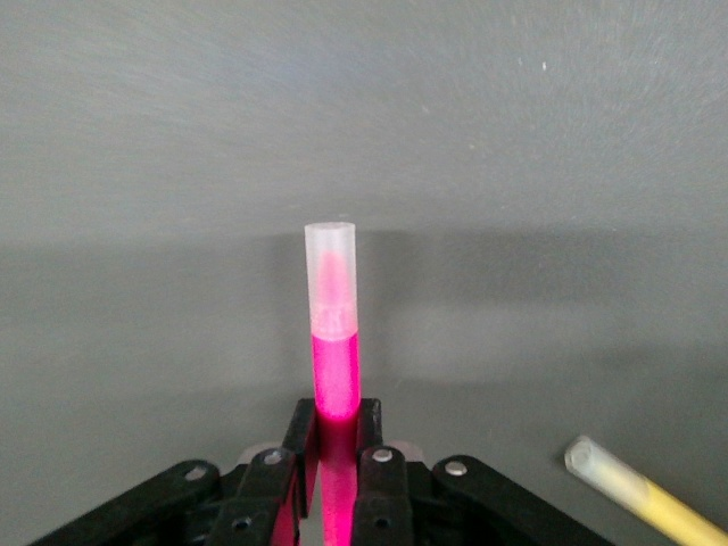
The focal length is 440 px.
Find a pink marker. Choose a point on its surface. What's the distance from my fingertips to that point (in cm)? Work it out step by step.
Where the fingertips would meet: pixel (339, 444), depth ≈ 16.4 cm
Pink marker: pixel (330, 241), depth ≈ 13.8 cm
Ahead = object depth - fingertip depth = 13.8 - 16.4 = -2.6 cm
Right of the fingertips ≈ -0.1 cm
Down from the fingertips ≈ -7.4 cm
Distance = sqrt(ahead^2 + right^2 + down^2) = sqrt((-2.6)^2 + (-0.1)^2 + (-7.4)^2) = 7.8 cm
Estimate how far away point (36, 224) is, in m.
0.170
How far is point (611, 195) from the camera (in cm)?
16.9
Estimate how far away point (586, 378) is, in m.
0.190
